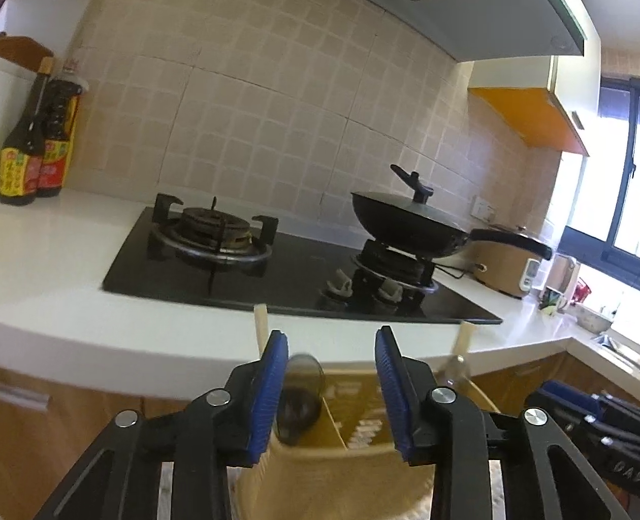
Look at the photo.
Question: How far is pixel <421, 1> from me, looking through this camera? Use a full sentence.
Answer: From the viewpoint of this photo, pixel <421, 1> is 64.5cm away.

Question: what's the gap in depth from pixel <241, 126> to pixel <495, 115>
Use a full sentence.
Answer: Seen from the camera, pixel <495, 115> lies further off than pixel <241, 126> by about 33.1cm.

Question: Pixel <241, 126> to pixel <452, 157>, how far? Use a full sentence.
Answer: The vector from pixel <241, 126> to pixel <452, 157> has a length of 75.9cm.

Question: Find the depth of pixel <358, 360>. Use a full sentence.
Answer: From where the picture was taken, pixel <358, 360> is about 31.2cm away.

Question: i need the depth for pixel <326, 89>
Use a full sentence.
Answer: Pixel <326, 89> appears at a camera distance of 78.1cm.

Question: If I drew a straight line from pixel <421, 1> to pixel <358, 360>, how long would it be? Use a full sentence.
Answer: The straight-line distance between pixel <421, 1> and pixel <358, 360> is 96.0cm.

